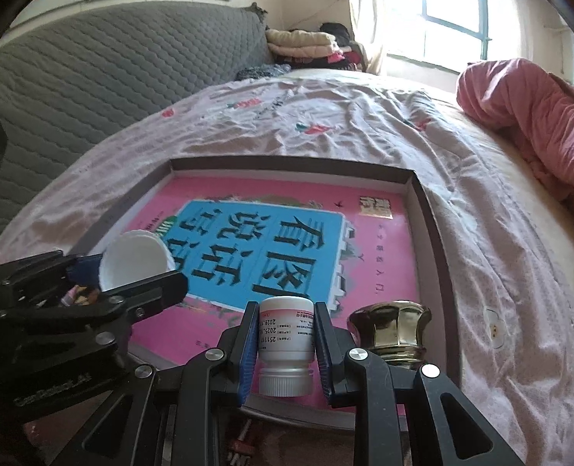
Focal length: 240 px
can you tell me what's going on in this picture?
a black gripper is holding a small white bottle over a dark-rimmed tray with a pink and blue base, which sits on a bed with a floral sheet and has a shiny gold knob in it.

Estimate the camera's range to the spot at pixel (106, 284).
It's roughly 11.1 centimeters from the lens.

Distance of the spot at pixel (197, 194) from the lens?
It's 25.7 centimeters away.

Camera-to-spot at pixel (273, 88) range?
About 66.4 centimeters from the camera.

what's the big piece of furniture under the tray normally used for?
it's a bed, so it's normally used for sleeping on.

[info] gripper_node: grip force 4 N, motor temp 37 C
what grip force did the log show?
the log showed a grip force of 4 N.

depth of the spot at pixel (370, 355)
About 7.3 centimeters from the camera.

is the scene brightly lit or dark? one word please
bright

